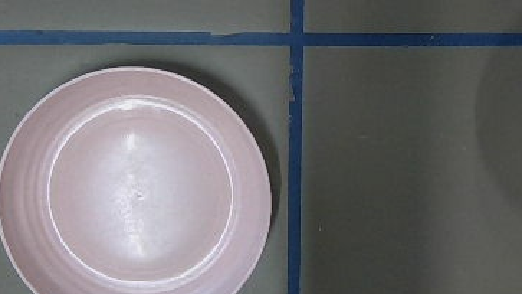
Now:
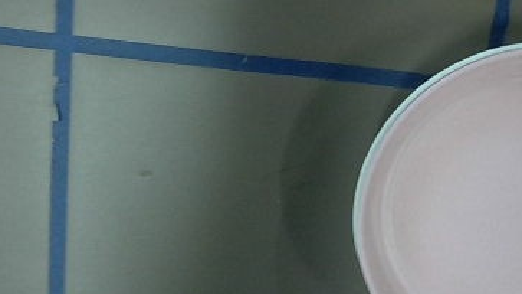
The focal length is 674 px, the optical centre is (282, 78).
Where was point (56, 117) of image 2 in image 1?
[293, 97]
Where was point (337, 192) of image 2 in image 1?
[512, 135]
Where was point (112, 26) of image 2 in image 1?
[333, 22]
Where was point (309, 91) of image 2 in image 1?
[483, 56]
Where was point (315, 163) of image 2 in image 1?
[493, 113]
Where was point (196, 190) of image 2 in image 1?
[402, 146]
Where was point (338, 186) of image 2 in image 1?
[513, 130]
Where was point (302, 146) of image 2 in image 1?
[482, 100]
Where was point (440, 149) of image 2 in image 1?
out of view
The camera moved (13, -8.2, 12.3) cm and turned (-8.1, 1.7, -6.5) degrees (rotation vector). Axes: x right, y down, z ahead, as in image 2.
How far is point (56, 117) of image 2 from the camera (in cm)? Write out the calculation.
Same point in image 1: (293, 97)
Lens distortion: small
Without the rotation = (293, 97) rotated by (8.1, -1.7, 6.5) degrees = (276, 2)
Parallax in x = 276 - 56 = 220 px
Pixels from centre = 276 - 282 = -6 px
Depth = (focal length * move right - pixels from centre * move ahead) / parallax = (674 * 13 - (-6) * 12.3) / 220 = (8762 - (-73.8)) / 220 = 8835.8 / 220 = 40.2 cm
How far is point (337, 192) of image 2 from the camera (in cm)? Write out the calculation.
Same point in image 1: (512, 135)
Lens distortion: small
Without the rotation = (512, 135) rotated by (8.1, -1.7, 6.5) degrees = (486, 64)
Parallax in x = 486 - 337 = 149 px
Pixels from centre = 486 - 282 = 204 px
Depth = (focal length * move right - pixels from centre * move ahead) / parallax = (674 * 13 - 204 * 12.3) / 149 = (8762 - 2509.2) / 149 = 6252.8 / 149 = 42.0 cm
